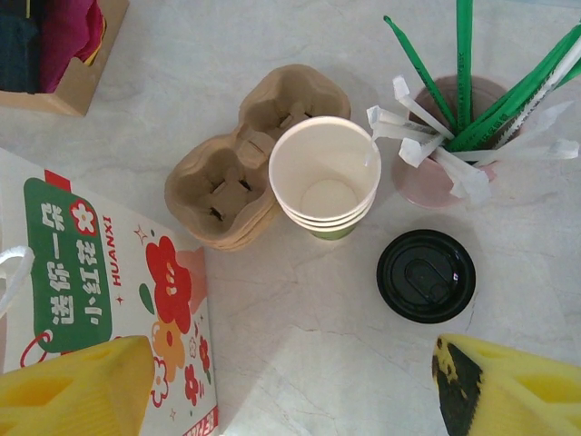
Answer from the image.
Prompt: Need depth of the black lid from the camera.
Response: 36.0 centimetres

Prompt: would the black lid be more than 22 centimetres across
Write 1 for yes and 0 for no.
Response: 0

